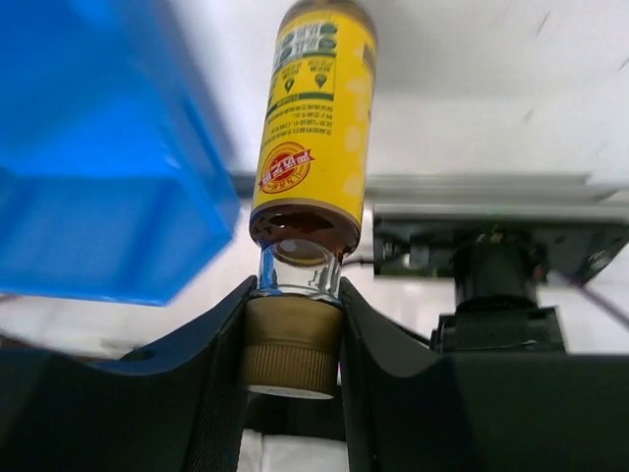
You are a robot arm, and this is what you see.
[INFO] the spot at <184, 161> depth value (cm): 22.6
[INFO] the spot at <358, 389> depth (cm): 8.2
[INFO] 3D dist the spot at <344, 355> to the spot at <359, 402> (cm): 3.2
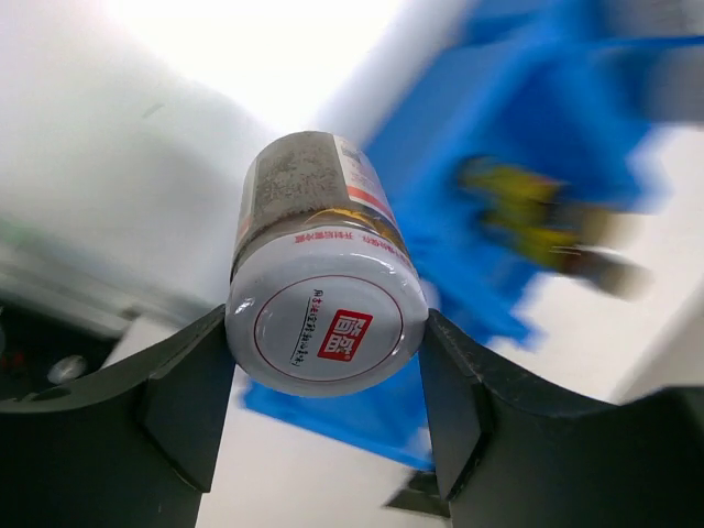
[INFO] the spot at <175, 255> depth value (cm): 33.0
[INFO] the spot at <679, 367> depth (cm): 73.5
[INFO] 3D dist the spot at <469, 243> to the spot at <151, 124> (cm): 30.3
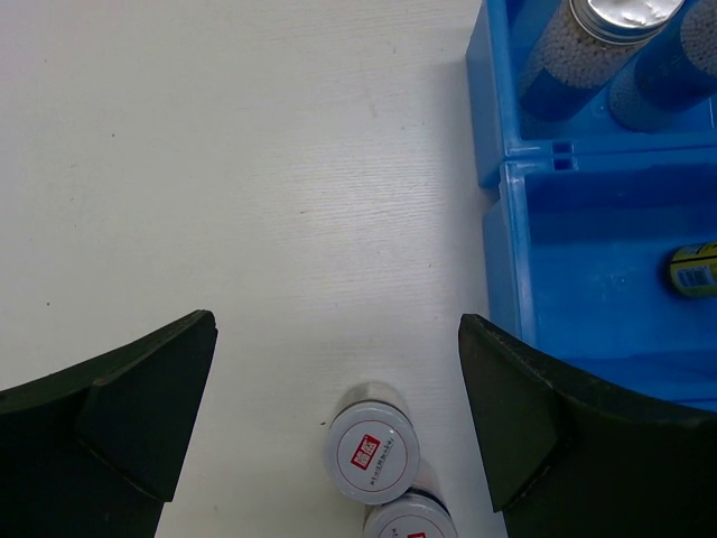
[INFO] the spot at <632, 174> depth value (cm): 27.9
[INFO] the spot at <425, 494> depth (cm): 28.6
[INFO] 3D dist the spot at <518, 230> to the spot at <425, 494> (cm): 18.0
